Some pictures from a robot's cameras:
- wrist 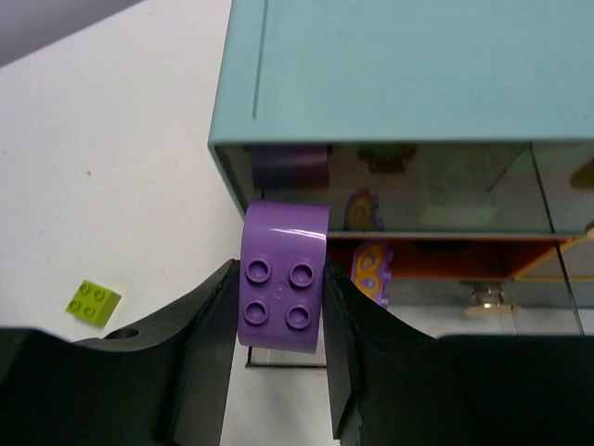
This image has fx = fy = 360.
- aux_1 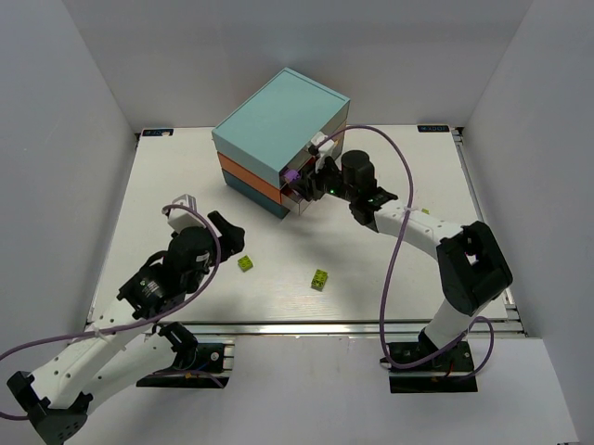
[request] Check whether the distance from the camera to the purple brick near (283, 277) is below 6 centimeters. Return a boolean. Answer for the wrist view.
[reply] false
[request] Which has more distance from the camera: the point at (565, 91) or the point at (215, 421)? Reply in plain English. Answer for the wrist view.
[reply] The point at (565, 91).
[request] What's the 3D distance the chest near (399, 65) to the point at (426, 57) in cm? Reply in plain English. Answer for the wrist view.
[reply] Just about 1.1 centimeters.
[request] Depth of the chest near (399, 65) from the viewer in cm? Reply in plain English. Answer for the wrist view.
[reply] The chest near (399, 65) sits about 12.8 centimeters away.
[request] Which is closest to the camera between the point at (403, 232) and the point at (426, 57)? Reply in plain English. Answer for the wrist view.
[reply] The point at (426, 57).
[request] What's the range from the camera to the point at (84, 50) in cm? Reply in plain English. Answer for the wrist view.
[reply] Roughly 50.1 centimeters.
